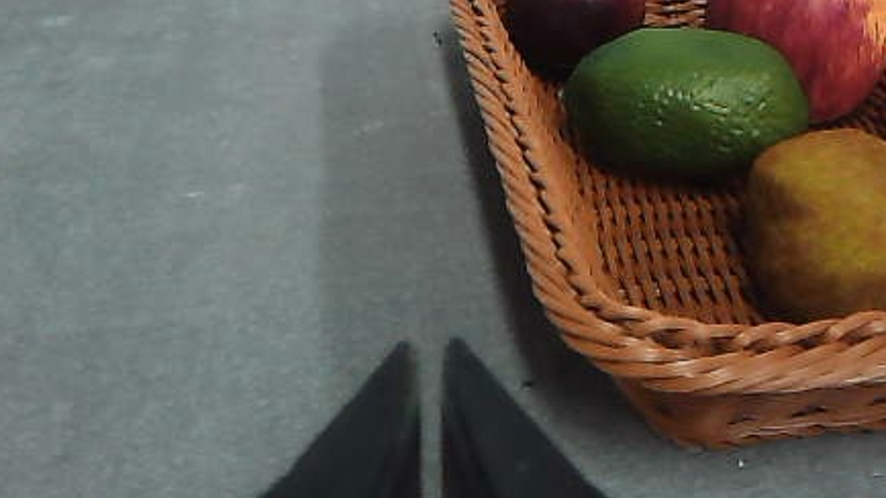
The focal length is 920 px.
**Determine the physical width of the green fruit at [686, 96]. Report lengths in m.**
0.055 metres

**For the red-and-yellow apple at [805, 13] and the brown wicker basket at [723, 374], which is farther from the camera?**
The red-and-yellow apple

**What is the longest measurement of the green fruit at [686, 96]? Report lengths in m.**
0.085 metres

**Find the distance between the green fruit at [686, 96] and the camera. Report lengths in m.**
0.315 metres

